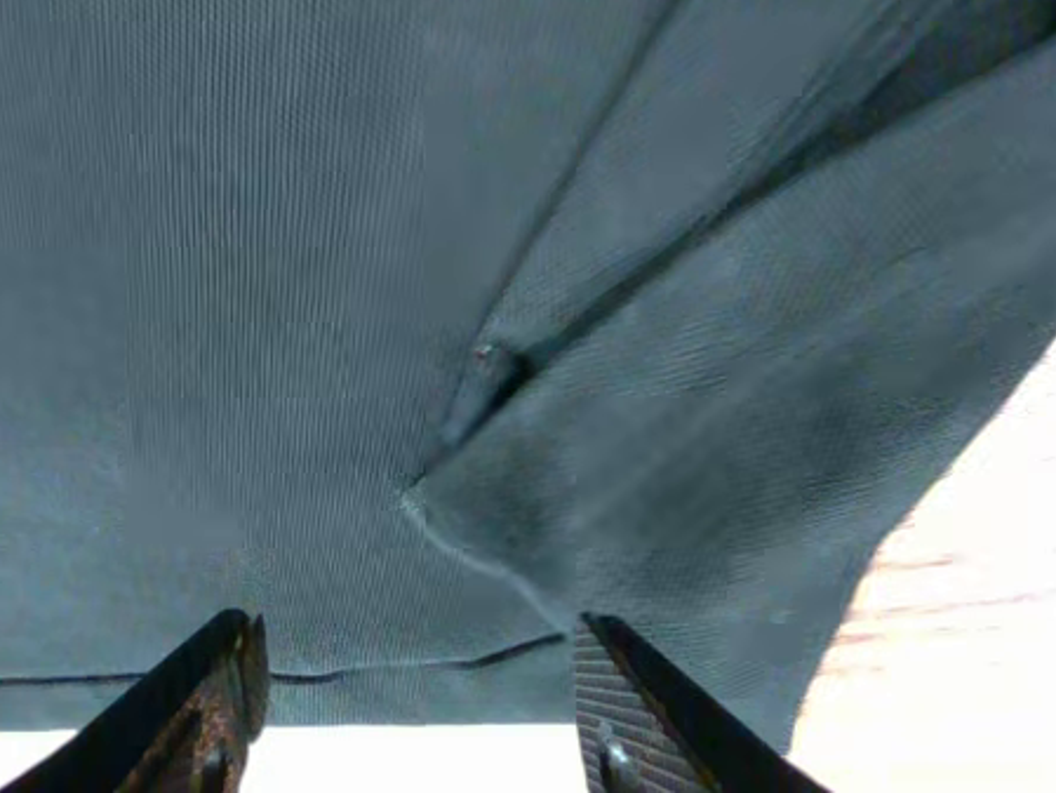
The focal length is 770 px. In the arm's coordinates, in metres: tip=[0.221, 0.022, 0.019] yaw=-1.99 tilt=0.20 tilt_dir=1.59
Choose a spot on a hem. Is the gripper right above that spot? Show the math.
Hem: at (377, 667)
Where the gripper would land: (455, 490)
Error right in the image ≈ -0.015 m
Error up in the image ≈ -0.048 m
Image right, in the arm's axes = (cos(yaw), sin(yaw)) = (cos(-1.99), sin(-1.99)) = (-0.407, -0.913)
Image up, in the arm's axes = (-sin(yaw), cos(yaw)) = (0.913, -0.407)
Move = error right * image right + error up * image up = -0.015 * (-0.407, -0.913) + (-0.048) * (0.913, -0.407) = (-0.038, 0.033) m
Target = tip + move = (0.221, 0.022) + (-0.038, 0.033) = (0.183, 0.055) m
Distance to move = sqrt((-0.038)^2 + 0.033^2) = 0.050 m
Lined up (within 0.02 m)? 0.050 >= 0.02, so no
